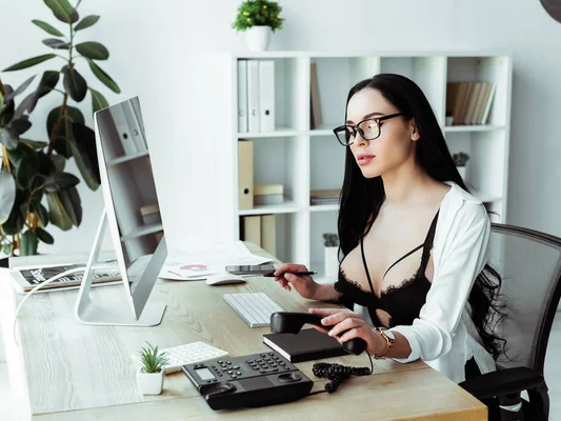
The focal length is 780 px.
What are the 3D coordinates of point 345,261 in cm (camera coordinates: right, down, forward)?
(18, 14, 220)

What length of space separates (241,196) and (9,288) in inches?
61.3

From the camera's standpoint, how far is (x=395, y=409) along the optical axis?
1.39 m

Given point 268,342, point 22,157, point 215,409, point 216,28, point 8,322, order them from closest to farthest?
point 215,409 < point 268,342 < point 8,322 < point 22,157 < point 216,28

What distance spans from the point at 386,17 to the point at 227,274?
7.33 feet

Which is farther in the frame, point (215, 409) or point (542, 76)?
point (542, 76)

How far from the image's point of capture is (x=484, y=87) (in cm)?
411

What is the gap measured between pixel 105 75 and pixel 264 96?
75 cm

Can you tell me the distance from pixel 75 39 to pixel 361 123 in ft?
7.04

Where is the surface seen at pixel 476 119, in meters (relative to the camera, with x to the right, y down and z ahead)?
(1.04, -0.48, 4.14)

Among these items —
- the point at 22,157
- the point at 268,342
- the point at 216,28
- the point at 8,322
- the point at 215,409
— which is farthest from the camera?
the point at 216,28

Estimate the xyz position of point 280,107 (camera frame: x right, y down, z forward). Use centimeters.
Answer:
(0, -53, 405)

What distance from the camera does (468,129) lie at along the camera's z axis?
403cm

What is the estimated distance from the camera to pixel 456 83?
4148mm

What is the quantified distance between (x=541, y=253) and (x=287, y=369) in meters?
0.83

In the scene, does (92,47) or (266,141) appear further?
(266,141)

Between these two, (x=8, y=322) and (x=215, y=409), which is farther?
(x=8, y=322)

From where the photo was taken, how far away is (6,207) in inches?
125

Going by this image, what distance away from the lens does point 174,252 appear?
8.90 feet

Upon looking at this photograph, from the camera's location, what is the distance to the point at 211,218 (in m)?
3.99

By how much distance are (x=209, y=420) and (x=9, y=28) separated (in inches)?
109

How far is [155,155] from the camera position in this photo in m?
3.88

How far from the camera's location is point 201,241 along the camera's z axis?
3935 mm
